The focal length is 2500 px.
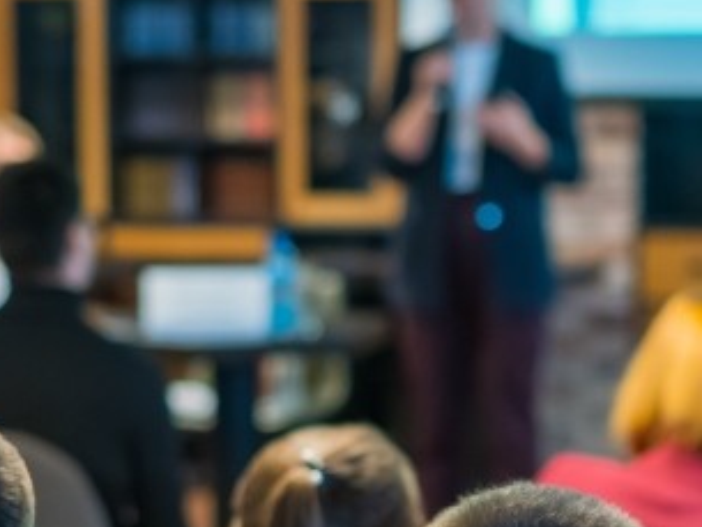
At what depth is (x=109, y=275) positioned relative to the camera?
7.99m

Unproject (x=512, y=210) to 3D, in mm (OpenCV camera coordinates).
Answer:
(414, -136, 6415)

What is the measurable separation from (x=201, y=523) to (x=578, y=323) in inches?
53.8

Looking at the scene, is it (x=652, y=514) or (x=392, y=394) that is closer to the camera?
(x=652, y=514)

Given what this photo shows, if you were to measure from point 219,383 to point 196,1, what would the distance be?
3466 millimetres

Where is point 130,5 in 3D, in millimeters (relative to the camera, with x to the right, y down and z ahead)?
(-819, -955, 9273)

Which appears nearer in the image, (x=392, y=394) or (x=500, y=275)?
(x=500, y=275)

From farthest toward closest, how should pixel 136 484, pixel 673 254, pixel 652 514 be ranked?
pixel 673 254 → pixel 136 484 → pixel 652 514

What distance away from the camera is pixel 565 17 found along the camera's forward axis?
7.29 metres

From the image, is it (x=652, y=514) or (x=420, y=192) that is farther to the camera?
(x=420, y=192)

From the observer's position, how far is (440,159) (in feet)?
21.1

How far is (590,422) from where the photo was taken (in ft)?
26.4

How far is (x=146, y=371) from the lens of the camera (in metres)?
4.45

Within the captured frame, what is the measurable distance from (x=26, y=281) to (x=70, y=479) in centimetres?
68

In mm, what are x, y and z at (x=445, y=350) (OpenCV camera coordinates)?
(248, 230, 6557)

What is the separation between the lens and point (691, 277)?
783 cm

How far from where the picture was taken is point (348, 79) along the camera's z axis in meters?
8.93

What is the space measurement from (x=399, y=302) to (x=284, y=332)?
857mm

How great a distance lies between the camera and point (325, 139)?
8.98 m

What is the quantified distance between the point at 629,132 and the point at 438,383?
1.64 metres

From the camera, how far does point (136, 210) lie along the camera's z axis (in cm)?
930

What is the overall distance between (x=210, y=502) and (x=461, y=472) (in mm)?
1824

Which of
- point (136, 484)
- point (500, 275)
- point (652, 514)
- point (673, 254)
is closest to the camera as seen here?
point (652, 514)
